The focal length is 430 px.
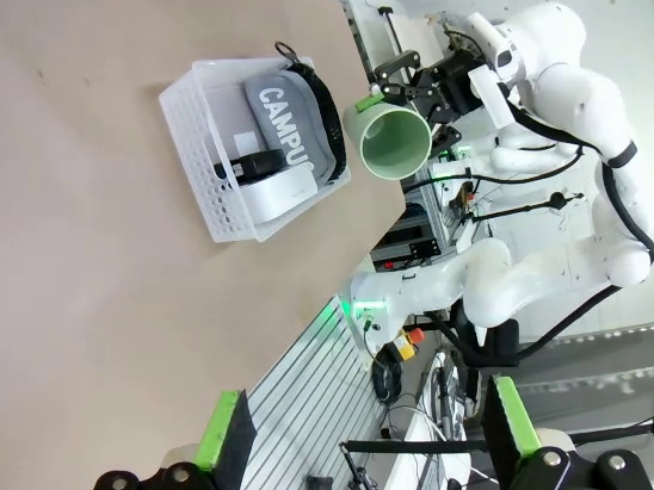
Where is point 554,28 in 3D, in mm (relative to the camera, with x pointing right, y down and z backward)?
(303, -295, -476)

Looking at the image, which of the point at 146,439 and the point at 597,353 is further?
the point at 597,353

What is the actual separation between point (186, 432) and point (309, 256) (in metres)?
0.355

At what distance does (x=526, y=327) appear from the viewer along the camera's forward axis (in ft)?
11.116

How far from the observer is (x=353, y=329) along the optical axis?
1.050 meters

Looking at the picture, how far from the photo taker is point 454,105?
52.0 cm

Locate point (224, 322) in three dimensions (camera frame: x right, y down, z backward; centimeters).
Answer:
(-12.4, 9.3, -51.0)

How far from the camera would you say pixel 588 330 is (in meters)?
3.146

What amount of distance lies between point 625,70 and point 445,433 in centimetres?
280.4

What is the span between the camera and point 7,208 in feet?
0.981

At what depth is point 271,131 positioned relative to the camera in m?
0.629

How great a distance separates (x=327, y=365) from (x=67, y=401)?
68.3 cm

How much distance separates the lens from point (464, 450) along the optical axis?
633mm

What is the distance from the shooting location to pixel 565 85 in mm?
495

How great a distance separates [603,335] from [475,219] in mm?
1836

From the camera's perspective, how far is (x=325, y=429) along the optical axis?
888 millimetres

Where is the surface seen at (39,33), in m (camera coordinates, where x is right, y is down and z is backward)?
(-0.289, -0.216, -0.332)

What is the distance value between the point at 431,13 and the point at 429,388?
2816mm

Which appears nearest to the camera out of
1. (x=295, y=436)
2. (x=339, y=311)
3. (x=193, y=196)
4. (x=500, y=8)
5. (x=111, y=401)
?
(x=111, y=401)

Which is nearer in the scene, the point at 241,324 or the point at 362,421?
the point at 241,324

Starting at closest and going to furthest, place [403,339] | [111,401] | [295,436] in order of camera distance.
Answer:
[111,401]
[295,436]
[403,339]

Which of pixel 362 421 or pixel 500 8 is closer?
pixel 362 421

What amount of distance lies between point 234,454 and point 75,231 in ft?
1.099
